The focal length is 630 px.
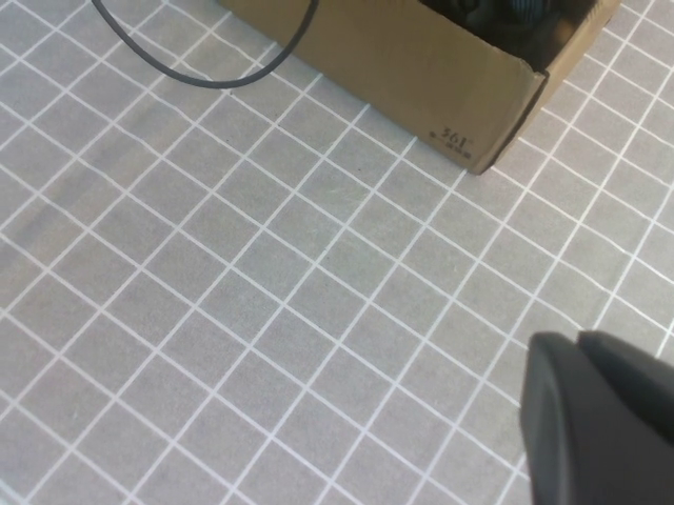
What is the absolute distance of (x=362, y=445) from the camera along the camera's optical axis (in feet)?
1.365

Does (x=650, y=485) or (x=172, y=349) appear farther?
(x=172, y=349)

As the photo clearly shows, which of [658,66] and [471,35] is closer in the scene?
[471,35]

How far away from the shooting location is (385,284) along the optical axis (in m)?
0.462

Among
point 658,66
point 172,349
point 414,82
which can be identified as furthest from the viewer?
point 658,66

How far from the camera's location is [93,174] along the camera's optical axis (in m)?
0.472

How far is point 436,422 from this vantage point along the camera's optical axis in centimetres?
42.7

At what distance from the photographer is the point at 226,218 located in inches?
18.49

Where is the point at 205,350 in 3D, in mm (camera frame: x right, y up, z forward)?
(-83, -62, 430)

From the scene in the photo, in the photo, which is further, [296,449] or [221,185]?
[221,185]

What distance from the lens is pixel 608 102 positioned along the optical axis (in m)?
0.549

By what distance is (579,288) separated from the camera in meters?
0.477

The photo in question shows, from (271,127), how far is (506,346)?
24.5cm

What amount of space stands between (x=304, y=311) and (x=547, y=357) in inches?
13.89

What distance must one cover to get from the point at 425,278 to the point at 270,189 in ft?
0.444

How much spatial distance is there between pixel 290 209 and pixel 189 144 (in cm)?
9.5

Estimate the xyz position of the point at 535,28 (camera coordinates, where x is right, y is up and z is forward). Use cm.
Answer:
(16.7, 18.6, 51.4)

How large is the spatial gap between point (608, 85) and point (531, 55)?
0.085m

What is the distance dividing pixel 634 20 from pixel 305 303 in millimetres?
416

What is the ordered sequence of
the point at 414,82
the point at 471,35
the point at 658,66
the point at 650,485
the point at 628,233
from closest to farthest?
the point at 650,485 → the point at 471,35 → the point at 414,82 → the point at 628,233 → the point at 658,66

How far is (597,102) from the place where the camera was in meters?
0.548

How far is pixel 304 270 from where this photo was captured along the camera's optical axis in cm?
45.9

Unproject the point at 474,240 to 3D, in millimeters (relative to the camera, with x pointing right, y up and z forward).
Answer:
(112, 15, 483)
